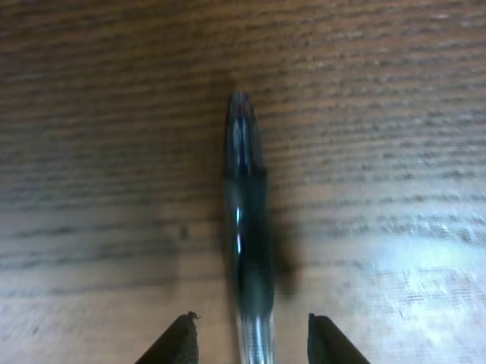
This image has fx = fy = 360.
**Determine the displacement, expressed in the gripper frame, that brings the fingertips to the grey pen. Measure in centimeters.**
Left 0.1 cm, up 2.2 cm, forward 0.8 cm

